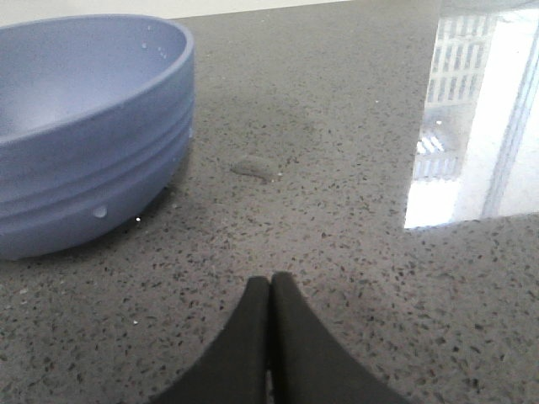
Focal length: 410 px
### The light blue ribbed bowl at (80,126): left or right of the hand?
Left.

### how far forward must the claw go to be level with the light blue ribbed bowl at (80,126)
26 mm.

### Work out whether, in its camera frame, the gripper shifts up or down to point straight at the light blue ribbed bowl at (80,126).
Up.

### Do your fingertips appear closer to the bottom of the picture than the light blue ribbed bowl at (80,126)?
Yes.

